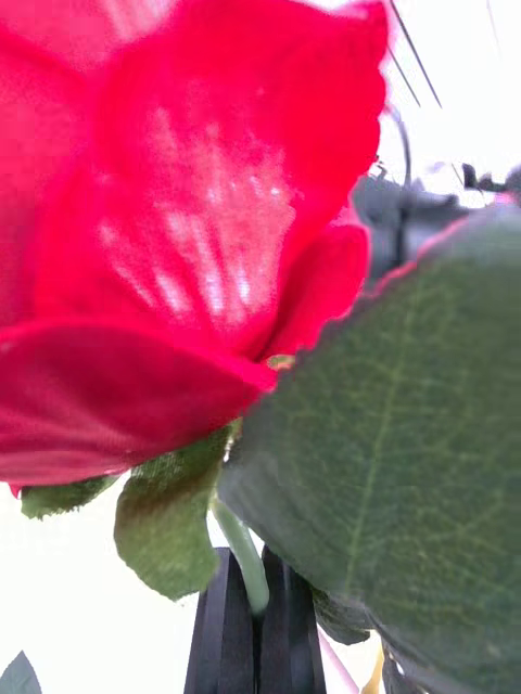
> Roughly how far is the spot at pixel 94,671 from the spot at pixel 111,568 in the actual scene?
About 9.8 centimetres.
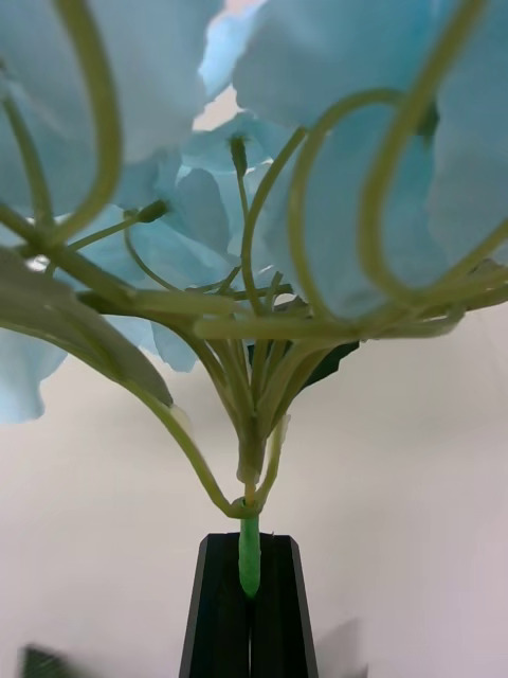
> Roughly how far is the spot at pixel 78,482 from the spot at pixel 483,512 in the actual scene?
About 22.7 centimetres.
